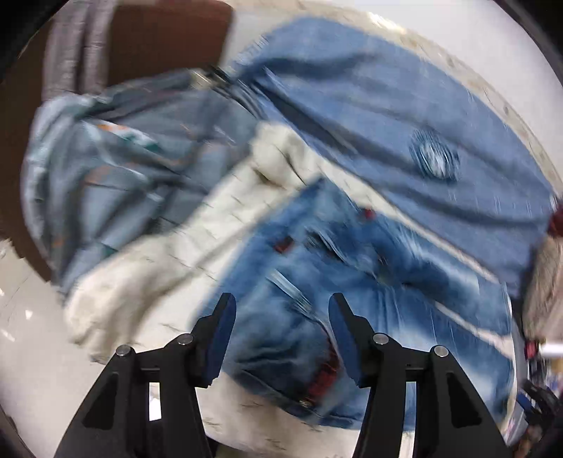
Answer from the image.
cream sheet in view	True
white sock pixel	White sock not found
